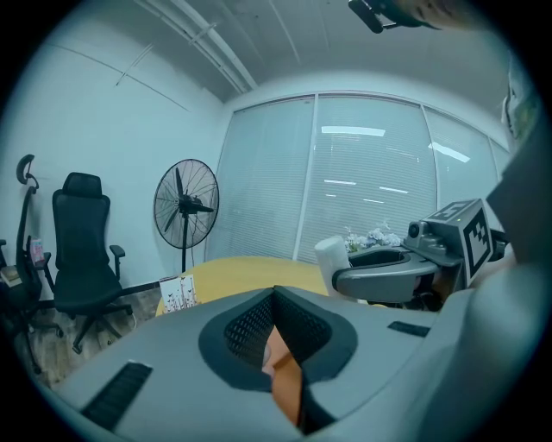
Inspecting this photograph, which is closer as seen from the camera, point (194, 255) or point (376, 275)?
point (376, 275)

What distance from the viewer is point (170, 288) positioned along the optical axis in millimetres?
234

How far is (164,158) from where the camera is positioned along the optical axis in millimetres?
1062

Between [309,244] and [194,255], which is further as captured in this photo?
[194,255]

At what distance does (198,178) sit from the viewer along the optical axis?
100.1 cm

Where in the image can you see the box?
(285, 367)

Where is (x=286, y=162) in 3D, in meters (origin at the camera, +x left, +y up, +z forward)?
(-0.098, 0.531, 1.128)

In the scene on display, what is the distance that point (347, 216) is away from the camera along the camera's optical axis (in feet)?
3.003

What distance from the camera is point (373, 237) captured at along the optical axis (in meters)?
0.277

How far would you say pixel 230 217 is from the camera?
1.360m

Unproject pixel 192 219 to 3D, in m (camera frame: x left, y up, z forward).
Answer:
(0.798, 0.011, 1.127)

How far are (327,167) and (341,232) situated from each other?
0.541 m

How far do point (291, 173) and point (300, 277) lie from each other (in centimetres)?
84.1

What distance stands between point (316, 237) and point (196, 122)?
1.929 metres

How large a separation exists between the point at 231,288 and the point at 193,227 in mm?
897

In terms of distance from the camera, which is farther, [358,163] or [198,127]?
[198,127]

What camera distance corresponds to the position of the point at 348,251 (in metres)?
0.298

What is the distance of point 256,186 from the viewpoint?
124.3 cm
